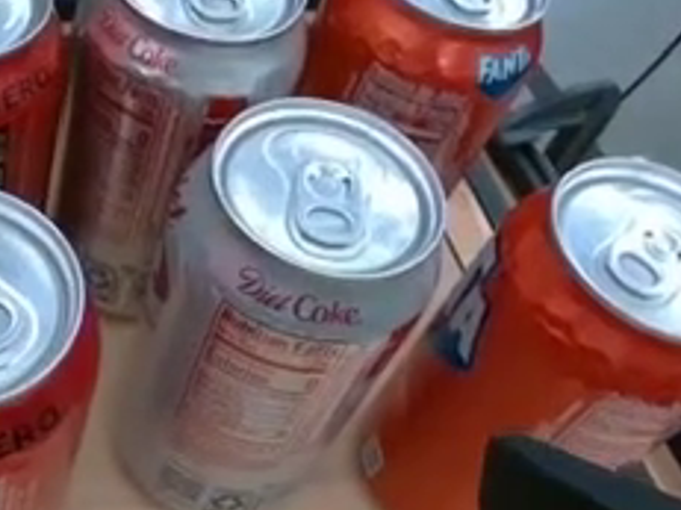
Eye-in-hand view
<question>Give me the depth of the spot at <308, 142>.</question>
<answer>22.7cm.</answer>
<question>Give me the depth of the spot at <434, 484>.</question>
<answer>28.4cm.</answer>
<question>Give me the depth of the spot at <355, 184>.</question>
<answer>22.3cm.</answer>
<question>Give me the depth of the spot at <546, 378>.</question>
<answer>23.9cm.</answer>
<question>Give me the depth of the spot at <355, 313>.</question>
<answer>21.2cm.</answer>
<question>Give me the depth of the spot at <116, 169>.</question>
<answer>26.8cm.</answer>
